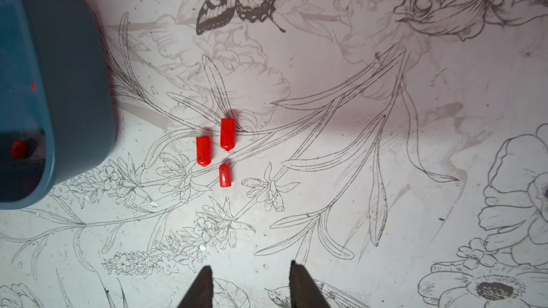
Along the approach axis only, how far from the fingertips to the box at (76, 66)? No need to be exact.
0.09 m.

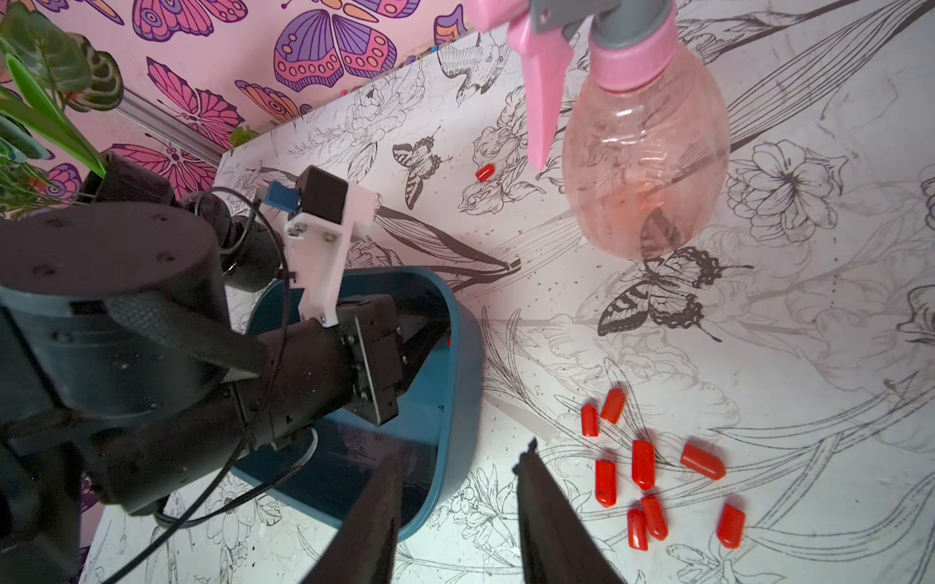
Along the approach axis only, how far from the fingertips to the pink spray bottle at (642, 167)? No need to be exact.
0.10 m.

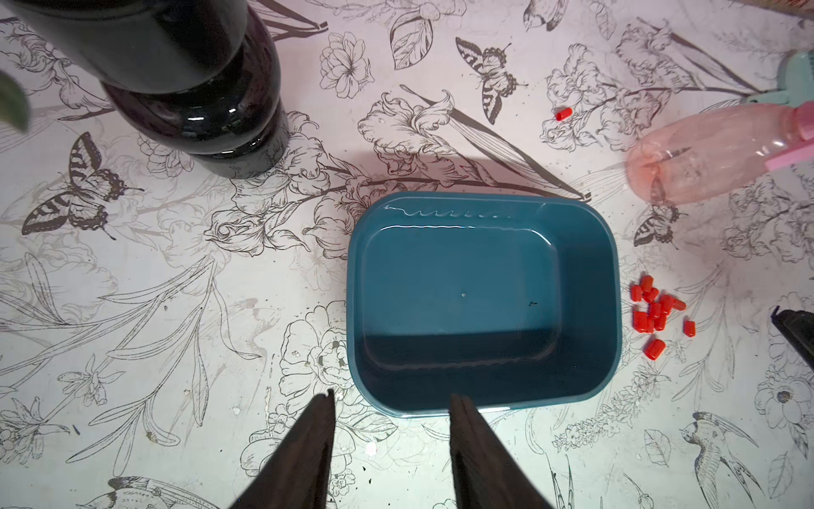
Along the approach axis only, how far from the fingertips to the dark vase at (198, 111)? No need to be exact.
0.13 m.

